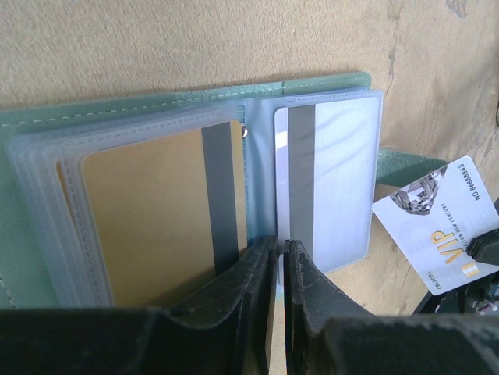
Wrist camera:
distance, fingertips to the white VIP card - 0.088 metres
